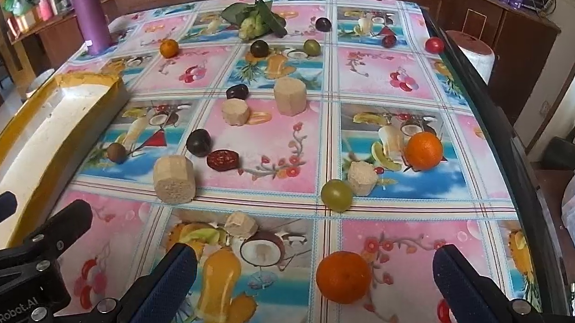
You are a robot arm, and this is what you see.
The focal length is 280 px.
To grasp the green fruit, the gripper must open about 2.5 cm.
Of the green fruit and the orange, the one nearer the lens is the orange.
